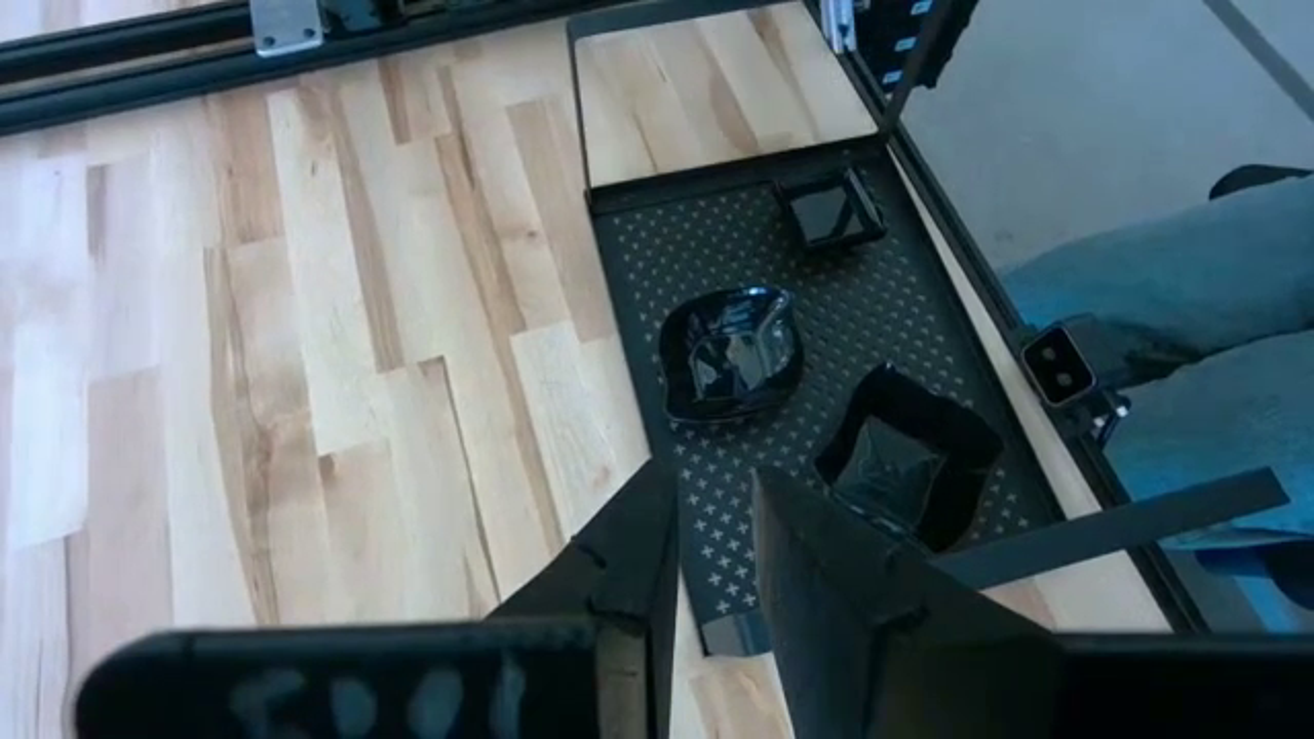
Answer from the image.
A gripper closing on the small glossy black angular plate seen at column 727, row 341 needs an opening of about 3.3 inches.
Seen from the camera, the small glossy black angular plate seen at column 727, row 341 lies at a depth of 16.2 inches.
